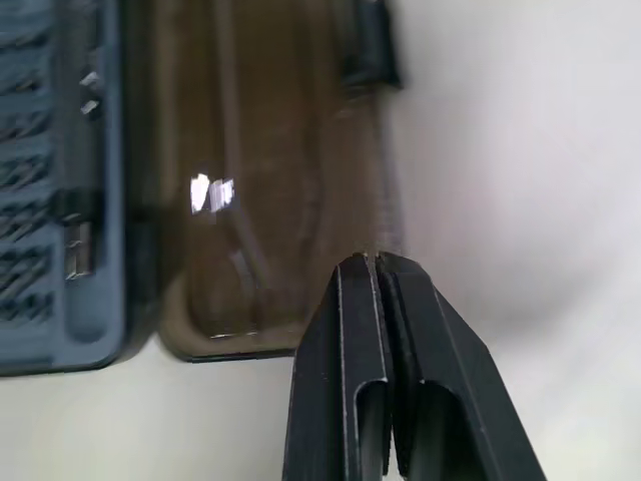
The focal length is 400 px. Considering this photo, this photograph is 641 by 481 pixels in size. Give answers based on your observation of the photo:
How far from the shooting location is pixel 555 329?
4.96 inches

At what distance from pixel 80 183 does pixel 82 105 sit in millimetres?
27

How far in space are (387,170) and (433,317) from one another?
0.239 ft

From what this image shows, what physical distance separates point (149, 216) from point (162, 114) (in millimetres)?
37

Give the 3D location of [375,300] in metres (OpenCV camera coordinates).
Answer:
(0.011, 0.011, 0.072)

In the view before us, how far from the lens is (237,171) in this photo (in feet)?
0.442

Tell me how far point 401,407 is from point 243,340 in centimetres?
7.1

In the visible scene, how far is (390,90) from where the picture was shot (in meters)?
0.139

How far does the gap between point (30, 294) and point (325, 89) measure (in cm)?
11.4

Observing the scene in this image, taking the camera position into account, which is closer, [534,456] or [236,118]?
[534,456]

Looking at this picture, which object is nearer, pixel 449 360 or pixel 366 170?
pixel 449 360

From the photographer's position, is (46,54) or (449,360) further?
(46,54)

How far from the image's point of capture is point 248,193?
0.133 meters

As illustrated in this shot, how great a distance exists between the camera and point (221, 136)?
0.137 meters

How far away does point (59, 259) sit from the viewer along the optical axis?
0.396 feet

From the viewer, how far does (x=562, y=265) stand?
13.1 cm

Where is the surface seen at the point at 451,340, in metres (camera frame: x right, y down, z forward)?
(0.022, 0.016, 0.064)

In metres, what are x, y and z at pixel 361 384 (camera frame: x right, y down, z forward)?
(0.007, 0.021, 0.057)

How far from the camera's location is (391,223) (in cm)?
12.8

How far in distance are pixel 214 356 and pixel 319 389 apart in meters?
0.075

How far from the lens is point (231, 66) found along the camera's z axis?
0.139 m
